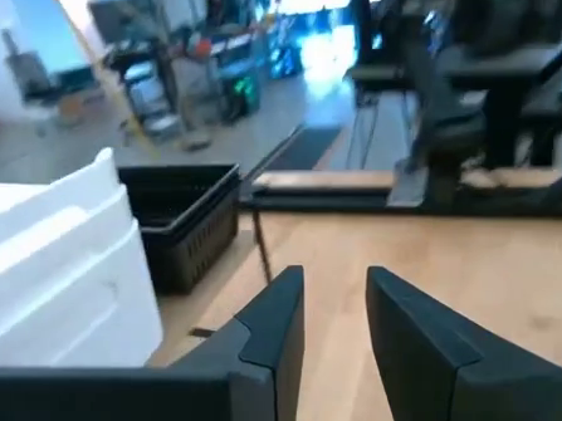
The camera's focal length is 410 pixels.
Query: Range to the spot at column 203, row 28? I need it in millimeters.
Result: roughly 4534 millimeters
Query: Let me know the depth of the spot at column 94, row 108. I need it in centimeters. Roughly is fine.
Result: roughly 481 centimeters
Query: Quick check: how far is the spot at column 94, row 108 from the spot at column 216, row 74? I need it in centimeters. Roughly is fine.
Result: roughly 149 centimeters
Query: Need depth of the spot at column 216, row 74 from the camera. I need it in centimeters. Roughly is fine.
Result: roughly 465 centimeters
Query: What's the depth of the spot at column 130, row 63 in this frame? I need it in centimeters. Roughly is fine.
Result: roughly 449 centimeters
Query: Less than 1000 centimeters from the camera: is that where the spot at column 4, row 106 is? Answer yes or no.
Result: yes
